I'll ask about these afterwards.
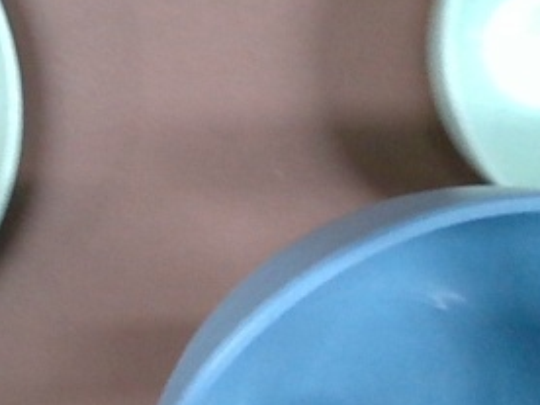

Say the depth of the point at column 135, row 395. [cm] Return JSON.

{"result_cm": 30.2}

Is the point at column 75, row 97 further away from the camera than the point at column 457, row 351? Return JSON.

{"result": true}

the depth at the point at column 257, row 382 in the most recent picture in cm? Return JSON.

{"result_cm": 18.0}

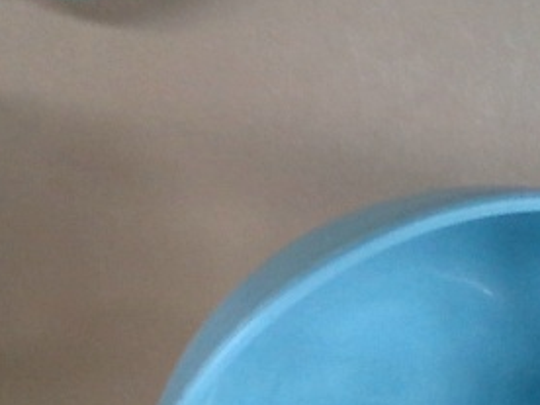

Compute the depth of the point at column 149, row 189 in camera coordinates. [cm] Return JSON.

{"result_cm": 32.5}

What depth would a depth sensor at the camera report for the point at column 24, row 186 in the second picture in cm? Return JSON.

{"result_cm": 31.1}

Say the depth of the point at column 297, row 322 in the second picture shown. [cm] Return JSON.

{"result_cm": 17.7}

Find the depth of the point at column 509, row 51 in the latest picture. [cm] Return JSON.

{"result_cm": 35.7}

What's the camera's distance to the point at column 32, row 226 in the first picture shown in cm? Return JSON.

{"result_cm": 28.7}

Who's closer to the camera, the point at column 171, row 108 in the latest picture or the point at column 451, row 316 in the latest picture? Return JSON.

{"result": "point at column 451, row 316 in the latest picture"}

